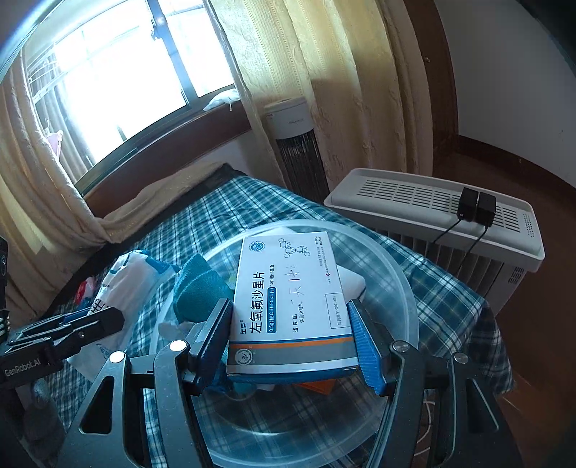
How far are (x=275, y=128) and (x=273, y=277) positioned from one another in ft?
1.652

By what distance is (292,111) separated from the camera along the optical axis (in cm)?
48.4

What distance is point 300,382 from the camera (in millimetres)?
93

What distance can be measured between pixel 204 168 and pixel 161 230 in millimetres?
232

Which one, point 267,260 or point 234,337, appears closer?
point 234,337

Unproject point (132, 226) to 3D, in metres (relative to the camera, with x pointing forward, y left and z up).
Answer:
(0.466, 0.399, 0.043)

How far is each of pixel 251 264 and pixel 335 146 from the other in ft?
2.487

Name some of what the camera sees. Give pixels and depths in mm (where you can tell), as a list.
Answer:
- teal knitted cloth (202, 288): 150 mm
- round clear plastic bowl (403, 288)
- orange-and-grey band (294, 352)

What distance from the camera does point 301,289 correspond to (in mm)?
122

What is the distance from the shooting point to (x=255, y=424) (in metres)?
0.122

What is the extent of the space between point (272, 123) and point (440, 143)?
1.701m

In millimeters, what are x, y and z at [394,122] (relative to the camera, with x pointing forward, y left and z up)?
(763, -451, 517)

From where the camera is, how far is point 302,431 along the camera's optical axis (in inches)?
4.37

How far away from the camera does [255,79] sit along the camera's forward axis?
48.6 centimetres

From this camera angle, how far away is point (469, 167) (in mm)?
1413

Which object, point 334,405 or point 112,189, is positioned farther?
point 112,189

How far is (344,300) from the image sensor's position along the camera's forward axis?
0.114 metres

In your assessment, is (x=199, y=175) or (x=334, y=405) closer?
(x=334, y=405)
